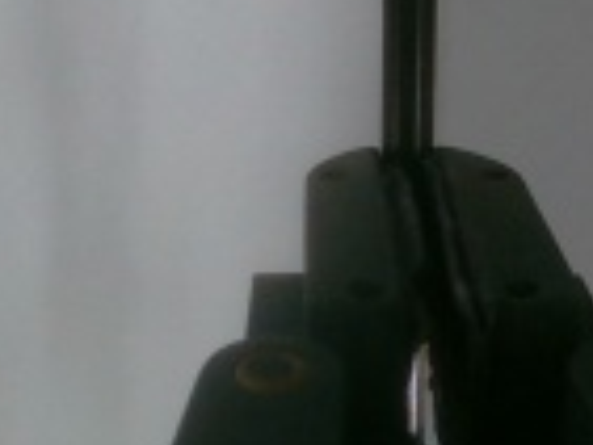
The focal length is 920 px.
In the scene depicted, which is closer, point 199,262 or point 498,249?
point 498,249

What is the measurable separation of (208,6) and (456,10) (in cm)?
4.7

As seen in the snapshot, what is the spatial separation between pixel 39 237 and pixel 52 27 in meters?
0.04

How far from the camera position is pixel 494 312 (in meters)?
0.08

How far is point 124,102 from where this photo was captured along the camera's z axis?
168 millimetres

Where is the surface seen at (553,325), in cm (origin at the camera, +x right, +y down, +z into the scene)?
(2.2, 0.9, 7.9)

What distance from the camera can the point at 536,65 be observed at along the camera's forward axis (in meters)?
0.18

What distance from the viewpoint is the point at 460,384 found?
8.2 centimetres

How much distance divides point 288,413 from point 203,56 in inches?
4.36

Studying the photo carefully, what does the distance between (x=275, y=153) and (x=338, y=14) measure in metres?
0.03

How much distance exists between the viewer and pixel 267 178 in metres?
0.17

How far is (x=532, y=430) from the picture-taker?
0.08 metres

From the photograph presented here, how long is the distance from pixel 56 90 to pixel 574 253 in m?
0.10

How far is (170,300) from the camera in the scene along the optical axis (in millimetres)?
172

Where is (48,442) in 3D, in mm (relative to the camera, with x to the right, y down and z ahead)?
(-46, 40, 172)

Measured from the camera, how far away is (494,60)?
0.17 m

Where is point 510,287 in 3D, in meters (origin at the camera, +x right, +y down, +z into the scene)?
(0.019, 0.006, 0.082)

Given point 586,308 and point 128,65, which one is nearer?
point 586,308

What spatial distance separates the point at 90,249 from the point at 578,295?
109 mm

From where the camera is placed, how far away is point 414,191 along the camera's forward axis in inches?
4.26

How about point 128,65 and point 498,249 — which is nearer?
point 498,249
